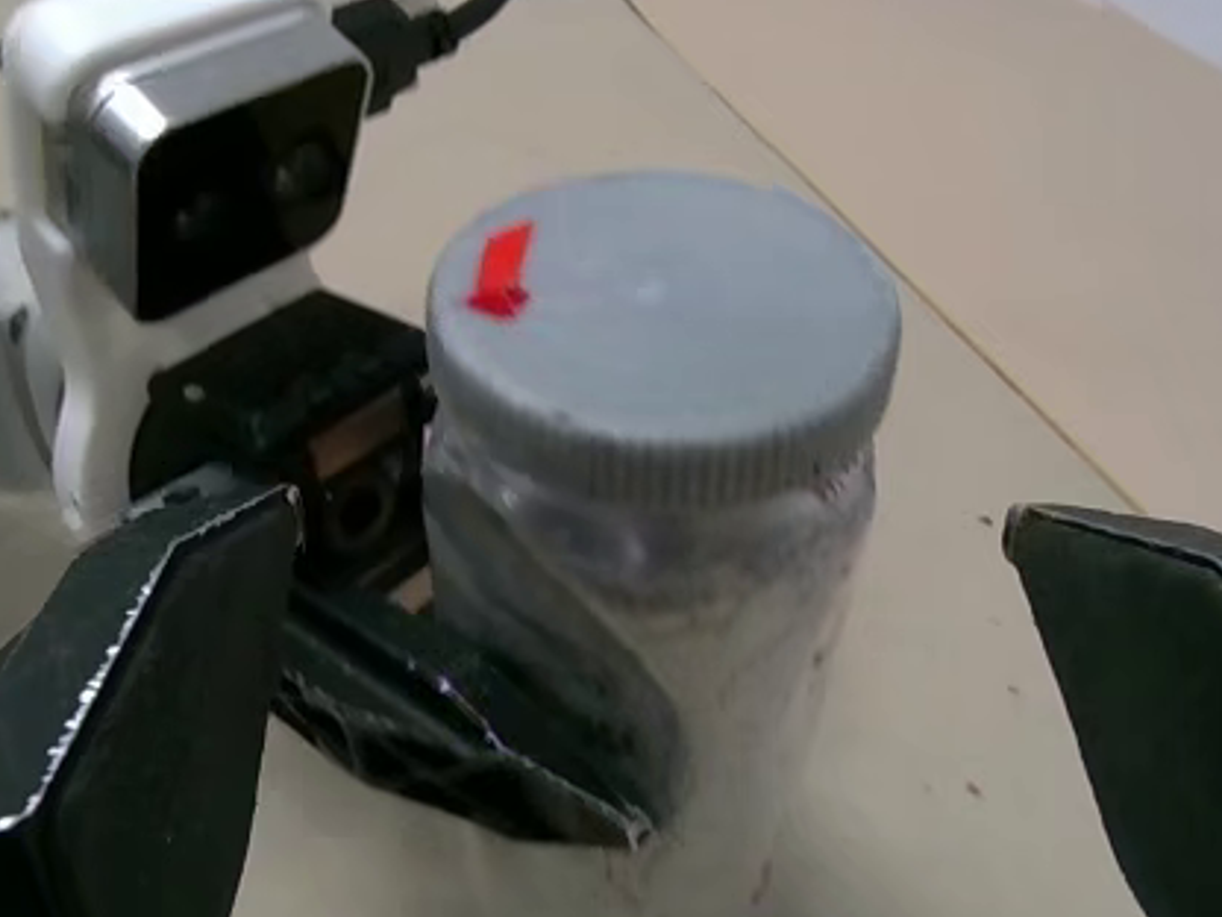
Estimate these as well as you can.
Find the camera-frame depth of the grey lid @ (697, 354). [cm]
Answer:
about 12.0 centimeters
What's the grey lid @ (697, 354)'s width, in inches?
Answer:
about 2.0 inches
